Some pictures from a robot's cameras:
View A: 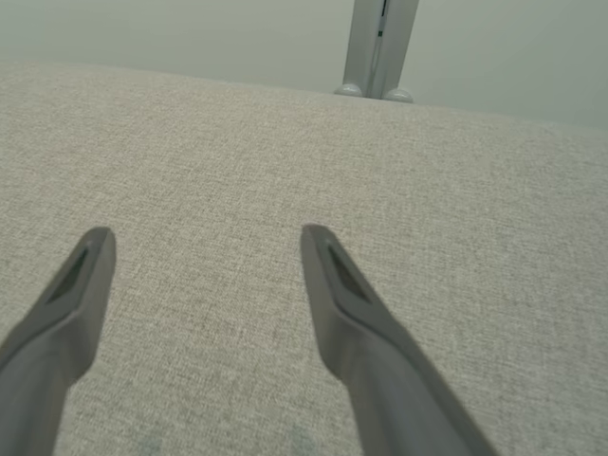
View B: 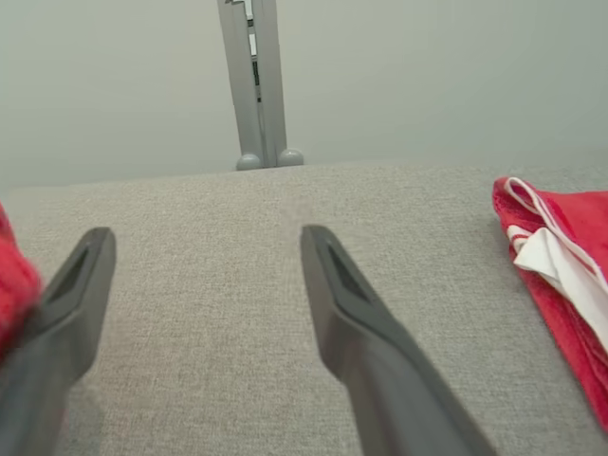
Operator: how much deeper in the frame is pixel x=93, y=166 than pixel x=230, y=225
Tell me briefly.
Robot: That's about 381 millimeters.
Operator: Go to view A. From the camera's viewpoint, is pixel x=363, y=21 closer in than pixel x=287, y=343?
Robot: no
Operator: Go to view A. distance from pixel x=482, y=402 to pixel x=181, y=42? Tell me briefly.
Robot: About 617 millimeters.
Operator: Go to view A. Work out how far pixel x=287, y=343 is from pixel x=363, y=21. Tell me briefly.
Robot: 519 millimeters
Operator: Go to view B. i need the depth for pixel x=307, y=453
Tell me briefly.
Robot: Close to 197 millimeters.
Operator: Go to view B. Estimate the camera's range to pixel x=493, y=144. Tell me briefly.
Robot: Around 721 millimeters.
